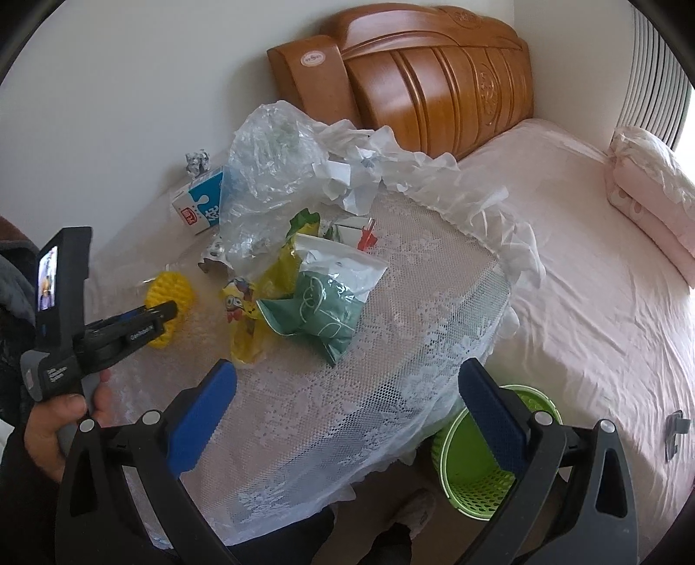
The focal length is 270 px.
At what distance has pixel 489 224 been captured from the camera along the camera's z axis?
0.257 m

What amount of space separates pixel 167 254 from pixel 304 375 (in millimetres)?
290

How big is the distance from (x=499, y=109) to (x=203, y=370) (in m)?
1.290

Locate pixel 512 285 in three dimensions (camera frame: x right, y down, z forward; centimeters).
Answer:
(17.8, -0.1, 24.8)

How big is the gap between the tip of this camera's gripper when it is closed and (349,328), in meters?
0.078

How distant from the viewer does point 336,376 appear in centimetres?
20.7

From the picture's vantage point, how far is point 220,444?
0.183 metres

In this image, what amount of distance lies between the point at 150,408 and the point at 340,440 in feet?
0.674

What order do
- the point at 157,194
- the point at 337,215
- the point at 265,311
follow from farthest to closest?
the point at 157,194 → the point at 337,215 → the point at 265,311

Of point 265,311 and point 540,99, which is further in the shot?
point 540,99

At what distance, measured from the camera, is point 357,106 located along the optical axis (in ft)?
1.739

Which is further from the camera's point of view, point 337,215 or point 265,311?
point 337,215

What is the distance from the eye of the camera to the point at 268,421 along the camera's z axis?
0.192m

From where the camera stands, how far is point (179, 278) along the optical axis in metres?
0.251

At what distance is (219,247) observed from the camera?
265 millimetres

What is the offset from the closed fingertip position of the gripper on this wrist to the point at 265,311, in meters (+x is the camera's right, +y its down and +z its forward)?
(-0.063, -0.017, 0.066)

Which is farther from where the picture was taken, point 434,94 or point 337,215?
point 434,94

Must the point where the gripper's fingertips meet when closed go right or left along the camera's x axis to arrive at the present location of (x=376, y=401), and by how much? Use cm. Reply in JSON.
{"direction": "right", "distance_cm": 2.2}

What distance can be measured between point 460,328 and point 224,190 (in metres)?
0.235

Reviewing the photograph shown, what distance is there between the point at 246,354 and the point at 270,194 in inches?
5.45

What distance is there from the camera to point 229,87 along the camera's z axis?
425 mm

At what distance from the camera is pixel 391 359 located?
0.207 meters

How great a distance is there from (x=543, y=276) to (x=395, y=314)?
20.1cm

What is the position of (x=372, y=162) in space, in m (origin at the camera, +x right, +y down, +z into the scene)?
(0.027, -0.136, 0.272)

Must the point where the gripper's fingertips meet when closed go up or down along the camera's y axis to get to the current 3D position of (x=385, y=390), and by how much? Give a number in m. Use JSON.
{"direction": "down", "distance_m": 0.045}

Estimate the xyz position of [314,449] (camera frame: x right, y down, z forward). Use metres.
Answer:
(-0.026, 0.129, 0.183)

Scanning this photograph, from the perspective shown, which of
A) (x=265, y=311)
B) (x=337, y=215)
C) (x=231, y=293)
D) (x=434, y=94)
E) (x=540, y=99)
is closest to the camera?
(x=265, y=311)
